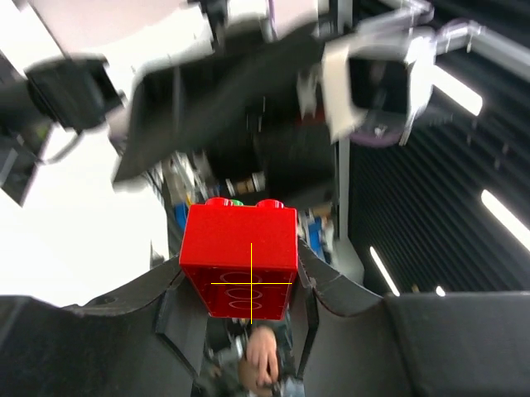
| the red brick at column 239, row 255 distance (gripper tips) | 2.5 inches |
